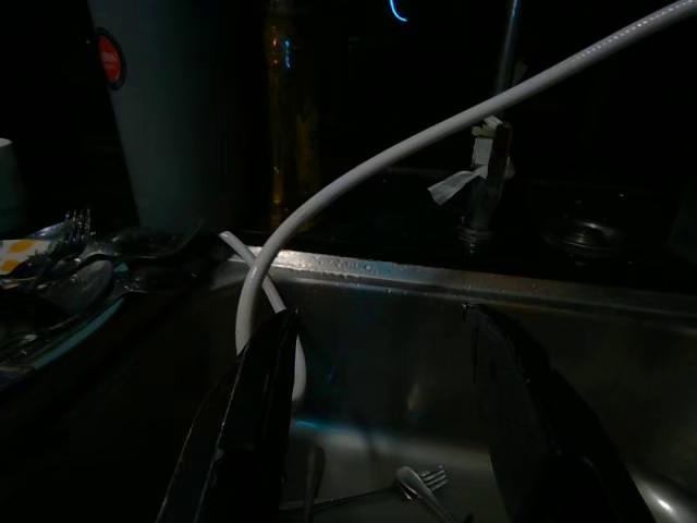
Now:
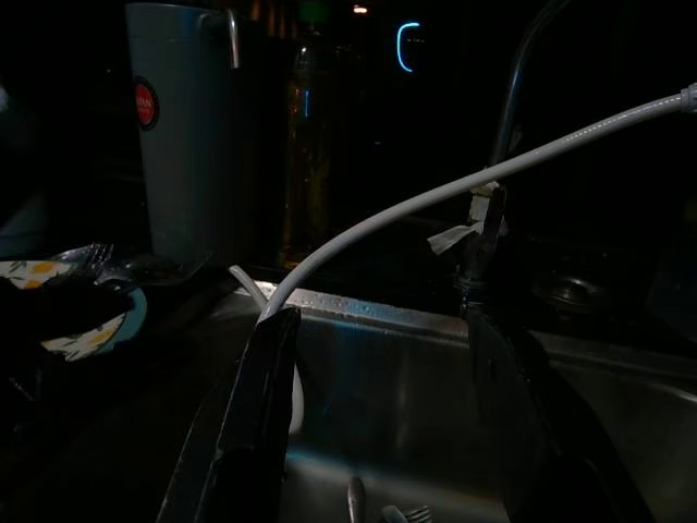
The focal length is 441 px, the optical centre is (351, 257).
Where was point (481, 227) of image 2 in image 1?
[486, 171]
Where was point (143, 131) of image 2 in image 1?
[112, 90]
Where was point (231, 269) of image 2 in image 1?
[222, 235]
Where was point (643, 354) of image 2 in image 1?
[665, 297]
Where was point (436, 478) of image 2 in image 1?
[450, 436]
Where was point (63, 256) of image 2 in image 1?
[42, 233]
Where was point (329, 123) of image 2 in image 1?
[313, 69]
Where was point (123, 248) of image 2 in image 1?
[107, 222]
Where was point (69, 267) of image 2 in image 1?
[48, 244]
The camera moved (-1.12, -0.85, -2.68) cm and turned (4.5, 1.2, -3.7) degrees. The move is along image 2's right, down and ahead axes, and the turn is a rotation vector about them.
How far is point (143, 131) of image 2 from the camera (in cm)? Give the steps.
Same point in image 1: (112, 90)
Lens distortion: small
Corrected for the turn = (112, 90) rotated by (-4.5, -1.2, 3.7) degrees = (117, 112)
Shift in x = 117 - 143 = -26 px
Pixels from centre = 117 - 351 = -234 px
Depth = (focal length * move right - pixels from centre * move ahead) / shift = (441 * (-1.12) - (-234) * (-2.68)) / (-26) = (-493.92 - 627.12) / (-26) = -1121.04 / (-26) = 43.1 cm
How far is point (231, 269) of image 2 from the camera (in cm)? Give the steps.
Same point in image 1: (222, 235)
Lens distortion: small
Corrected for the turn = (222, 235) rotated by (-4.5, -1.2, 3.7) degrees = (213, 261)
Shift in x = 213 - 231 = -18 px
Pixels from centre = 213 - 351 = -138 px
Depth = (focal length * move right - pixels from centre * move ahead) / shift = (441 * (-1.12) - (-138) * (-2.68)) / (-18) = (-493.92 - 369.84) / (-18) = -863.76 / (-18) = 48.0 cm
